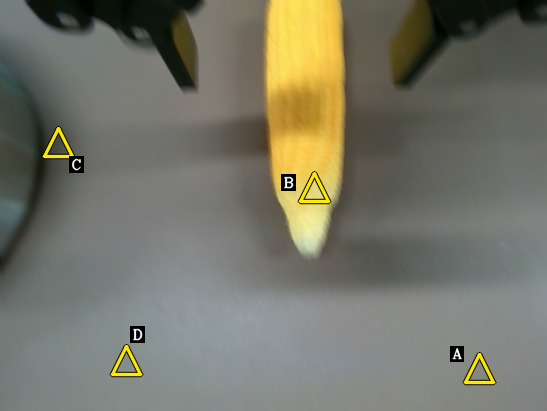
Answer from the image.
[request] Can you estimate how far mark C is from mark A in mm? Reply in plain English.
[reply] Mark C lies at a distance from mark A of about 306 mm.
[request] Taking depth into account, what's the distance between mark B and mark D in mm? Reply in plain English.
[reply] A string stretched from mark B to mark D would measure 150 mm.
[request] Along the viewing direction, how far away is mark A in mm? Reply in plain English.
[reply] Along the camera's viewing axis, mark A is 187 mm out.
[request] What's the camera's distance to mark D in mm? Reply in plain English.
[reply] The depth of mark D is 195 mm.
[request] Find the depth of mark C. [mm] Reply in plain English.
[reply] The camera sees mark C at a depth of 233 mm.
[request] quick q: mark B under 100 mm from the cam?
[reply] no
